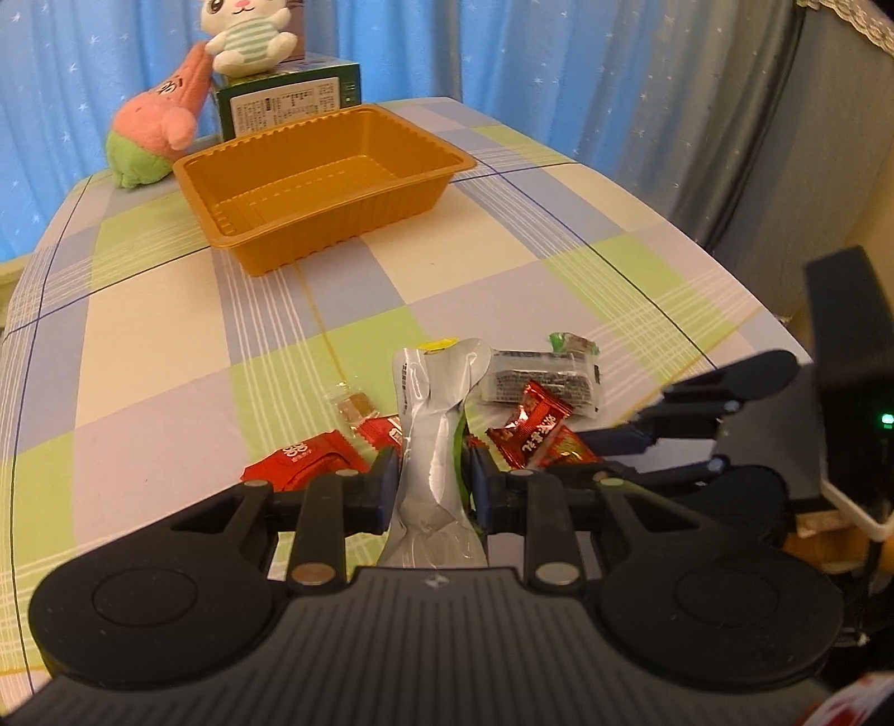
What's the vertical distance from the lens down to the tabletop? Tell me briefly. The camera is at 233mm.
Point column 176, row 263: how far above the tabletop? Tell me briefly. It's 0mm up.
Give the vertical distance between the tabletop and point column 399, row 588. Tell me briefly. Its height is 166mm.
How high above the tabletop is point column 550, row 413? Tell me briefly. Its height is 19mm.
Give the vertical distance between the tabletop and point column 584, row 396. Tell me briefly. Its height is 18mm.
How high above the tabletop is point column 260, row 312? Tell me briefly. It's 0mm up.
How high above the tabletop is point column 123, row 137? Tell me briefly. Its height is 89mm.
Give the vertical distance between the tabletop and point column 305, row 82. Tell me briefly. It's 110mm up.
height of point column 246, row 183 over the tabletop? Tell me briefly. It's 20mm up.
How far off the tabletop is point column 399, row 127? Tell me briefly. Its height is 63mm.
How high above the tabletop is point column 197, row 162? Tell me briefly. It's 66mm up.
